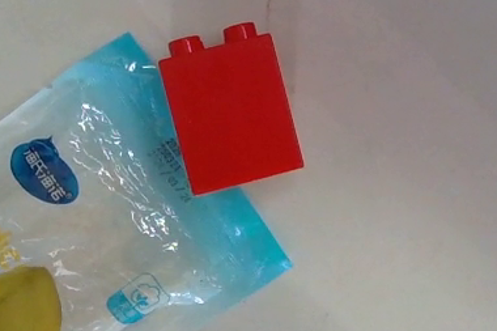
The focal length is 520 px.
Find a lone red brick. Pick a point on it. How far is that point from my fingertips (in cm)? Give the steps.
Where the fingertips would meet: at (280, 292), depth ≈ 9.4 cm
Lone red brick: at (232, 115), depth ≈ 14.5 cm
Forward = object depth − fingertip depth = 14.5 − 9.4 = 5.1 cm
Right of the fingertips ≈ -1.3 cm
Down from the fingertips ≈ -3.1 cm
Total distance = √(forward² + right² + down²) = √(5.1² + (-1.3)² + (-3.1)²) = 6.1 cm
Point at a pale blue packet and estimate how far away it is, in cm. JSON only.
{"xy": [75, 207], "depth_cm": 16.1}
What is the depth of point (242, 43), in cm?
14.5
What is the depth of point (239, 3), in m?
0.170
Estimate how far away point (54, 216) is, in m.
0.160
